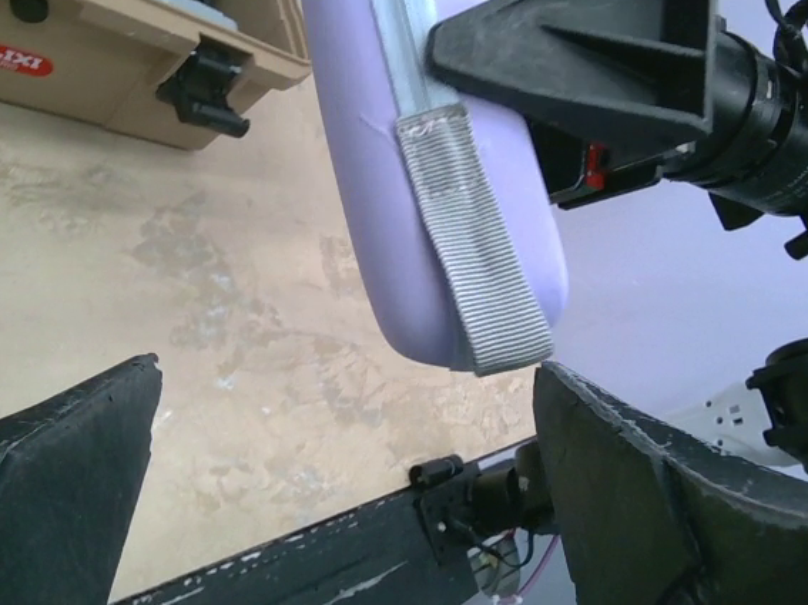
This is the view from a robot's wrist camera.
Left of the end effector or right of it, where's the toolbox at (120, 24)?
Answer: I'm going with left.
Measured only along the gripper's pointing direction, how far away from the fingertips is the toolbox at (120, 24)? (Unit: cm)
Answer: 32.7 cm ahead.
